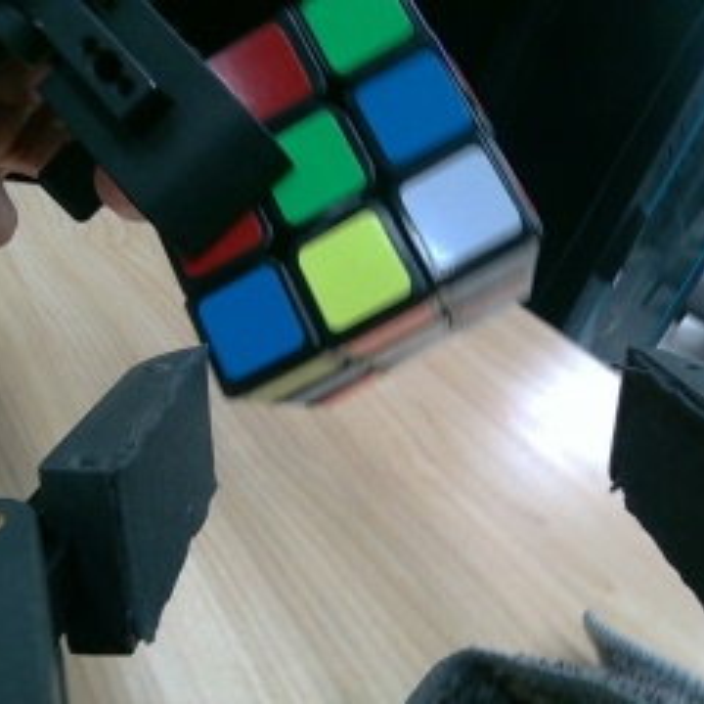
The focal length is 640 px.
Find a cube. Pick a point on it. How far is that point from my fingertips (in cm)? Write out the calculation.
Where the fingertips would meet: pixel (412, 388), depth ~ 11.2 cm
Cube: pixel (359, 189), depth ~ 10.0 cm
Ahead = object depth - fingertip depth = 10.0 - 11.2 = -1.2 cm
Right of the fingertips ~ -0.9 cm
Down from the fingertips ~ -3.2 cm
Distance = sqrt(ahead**2 + right**2 + down**2) = sqrt((-1.2)**2 + (-0.9)**2 + (-3.2)**2) = 3.5 cm
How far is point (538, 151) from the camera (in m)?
1.339
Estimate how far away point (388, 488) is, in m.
0.289
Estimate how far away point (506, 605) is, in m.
0.249
